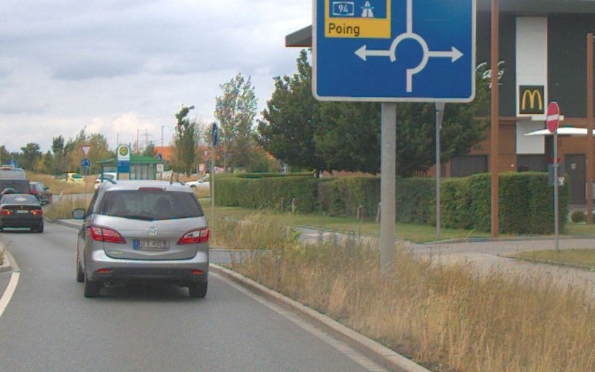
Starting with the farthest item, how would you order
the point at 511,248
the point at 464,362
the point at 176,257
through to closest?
the point at 511,248 > the point at 176,257 > the point at 464,362

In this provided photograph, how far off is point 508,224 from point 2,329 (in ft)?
66.1

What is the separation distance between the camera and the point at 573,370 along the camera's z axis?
27.0ft

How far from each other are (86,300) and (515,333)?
24.9 feet

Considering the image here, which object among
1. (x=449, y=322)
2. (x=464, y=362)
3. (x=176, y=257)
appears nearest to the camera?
(x=464, y=362)

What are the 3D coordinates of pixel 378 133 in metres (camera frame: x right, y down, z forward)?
(2.56, -1.58, 37.90)

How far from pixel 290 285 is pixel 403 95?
10.6ft

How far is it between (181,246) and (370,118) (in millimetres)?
22981

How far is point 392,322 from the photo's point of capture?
1191 cm

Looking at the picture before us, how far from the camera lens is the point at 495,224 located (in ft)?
97.2

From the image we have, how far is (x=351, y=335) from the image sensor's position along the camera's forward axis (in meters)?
12.0

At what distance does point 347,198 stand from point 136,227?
29.1m

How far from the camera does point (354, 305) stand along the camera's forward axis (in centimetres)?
1388

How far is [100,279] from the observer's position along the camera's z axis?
15.4 metres

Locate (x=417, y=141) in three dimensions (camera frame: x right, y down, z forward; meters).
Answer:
(3.78, -1.32, 37.35)

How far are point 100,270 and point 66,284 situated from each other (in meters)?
3.61

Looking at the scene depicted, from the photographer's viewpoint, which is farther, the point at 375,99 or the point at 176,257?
the point at 375,99

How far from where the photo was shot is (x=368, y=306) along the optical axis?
1331cm

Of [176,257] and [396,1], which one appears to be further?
[396,1]

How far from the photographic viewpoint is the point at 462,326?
36.6ft

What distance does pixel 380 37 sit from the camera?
17.8 m

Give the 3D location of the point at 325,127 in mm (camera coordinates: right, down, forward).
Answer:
(934, -1885, 39582)

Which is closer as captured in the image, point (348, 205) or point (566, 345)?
point (566, 345)
